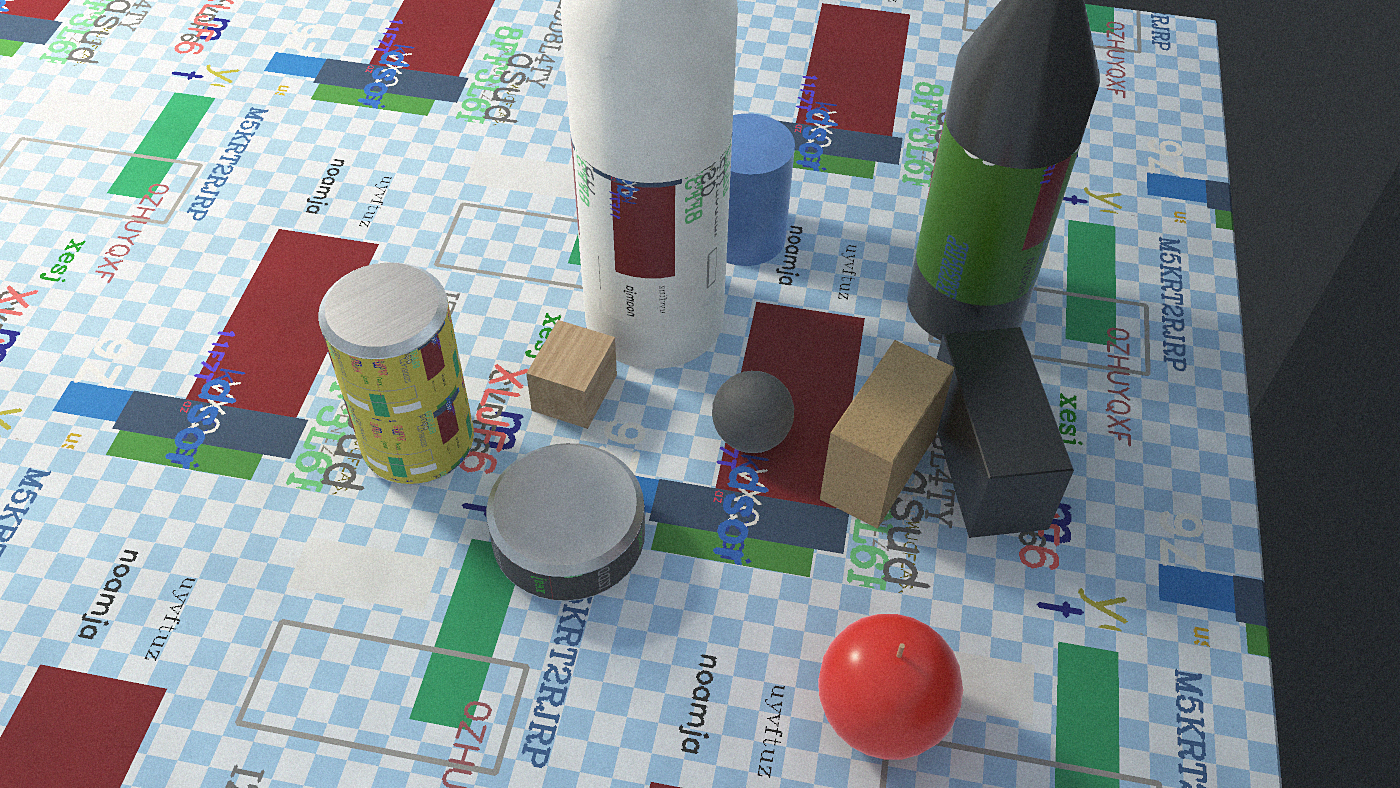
how far away is the can at [399, 371] from the ball at [753, 411] About 19.6 centimeters.
how far away is the block at [572, 374] from the cylinder at [758, 189] About 16.7 centimeters.
how far away is the surface at [882, 471] from the surface at [1351, 177] About 191.7 centimeters.
how far away is the surface at [877, 252] from the surface at [1019, 281] About 12.0 centimeters.
how far away is the surface at [911, 392] from the surface at [981, 464] About 5.4 centimeters.
How far from the camera would you say the can at [399, 371] is? About 66.6 centimeters.
Camera distance of the ball at [753, 411]? About 73.2 centimeters.
